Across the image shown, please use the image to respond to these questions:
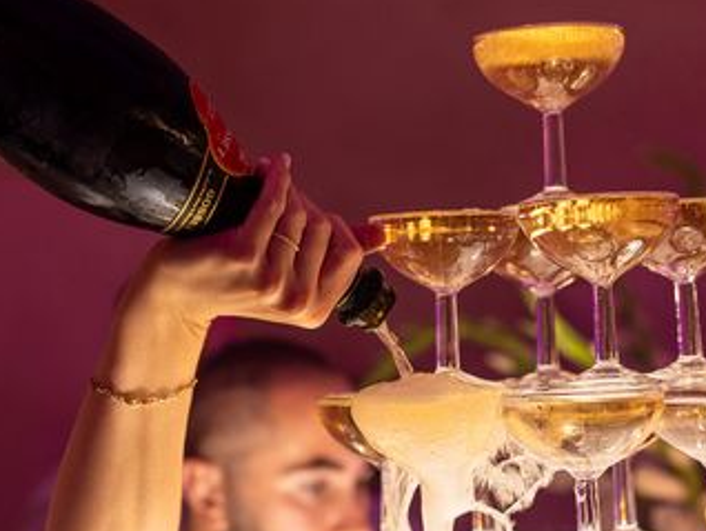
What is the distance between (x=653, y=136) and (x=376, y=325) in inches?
87.4

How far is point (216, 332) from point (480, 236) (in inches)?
96.3

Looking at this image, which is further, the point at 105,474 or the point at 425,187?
the point at 425,187

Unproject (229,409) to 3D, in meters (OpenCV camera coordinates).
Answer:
(-0.21, 0.24, 2.87)

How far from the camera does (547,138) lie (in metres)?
1.33

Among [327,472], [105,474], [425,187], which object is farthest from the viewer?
[425,187]

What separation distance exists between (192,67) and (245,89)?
0.13m

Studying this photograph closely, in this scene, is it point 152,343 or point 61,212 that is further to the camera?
point 61,212

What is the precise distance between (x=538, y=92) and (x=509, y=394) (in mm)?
283

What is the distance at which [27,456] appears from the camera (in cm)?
306

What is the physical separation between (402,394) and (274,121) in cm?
260

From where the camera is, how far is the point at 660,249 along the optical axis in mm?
1278

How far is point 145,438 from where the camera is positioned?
129 centimetres

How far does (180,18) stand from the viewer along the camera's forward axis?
3727 millimetres

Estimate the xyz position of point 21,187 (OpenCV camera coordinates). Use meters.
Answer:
(-0.60, -0.14, 3.06)

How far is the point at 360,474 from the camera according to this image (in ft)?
9.51

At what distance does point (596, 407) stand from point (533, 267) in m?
0.25

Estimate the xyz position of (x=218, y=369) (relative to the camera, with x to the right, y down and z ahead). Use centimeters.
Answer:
(-23, 18, 294)

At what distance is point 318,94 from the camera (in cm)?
360

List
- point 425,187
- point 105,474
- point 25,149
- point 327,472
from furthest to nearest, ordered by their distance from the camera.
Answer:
1. point 425,187
2. point 327,472
3. point 105,474
4. point 25,149

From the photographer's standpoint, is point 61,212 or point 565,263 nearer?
point 565,263

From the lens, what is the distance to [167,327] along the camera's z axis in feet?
3.87

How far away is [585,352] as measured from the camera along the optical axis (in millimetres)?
2340
